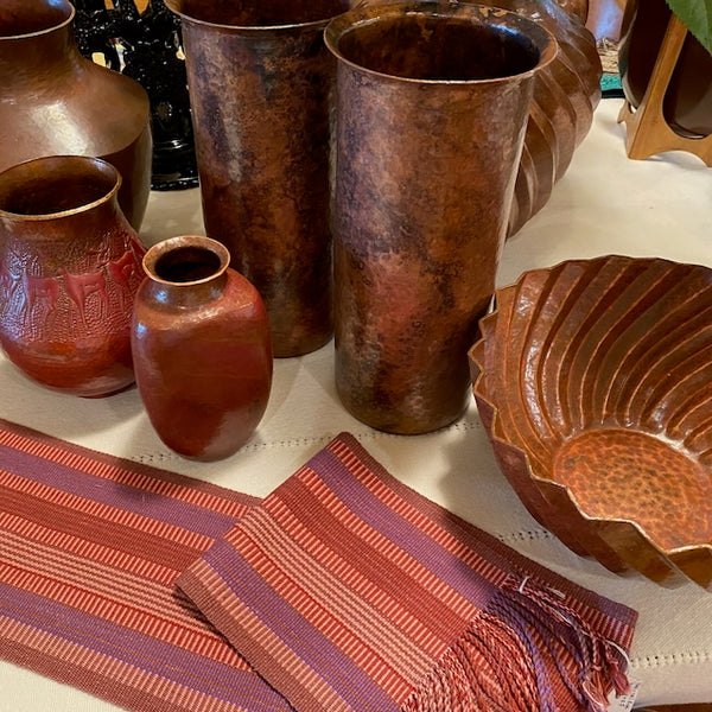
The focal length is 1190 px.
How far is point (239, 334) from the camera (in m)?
0.803
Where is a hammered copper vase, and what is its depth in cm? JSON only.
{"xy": [201, 349], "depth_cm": 79.3}
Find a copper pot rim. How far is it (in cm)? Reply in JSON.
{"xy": [184, 245], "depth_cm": 82.6}
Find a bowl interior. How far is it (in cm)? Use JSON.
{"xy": [614, 389], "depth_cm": 95.1}
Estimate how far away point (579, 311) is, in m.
0.952
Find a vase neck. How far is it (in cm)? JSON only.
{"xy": [191, 291], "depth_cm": 78.6}
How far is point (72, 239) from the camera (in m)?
0.837
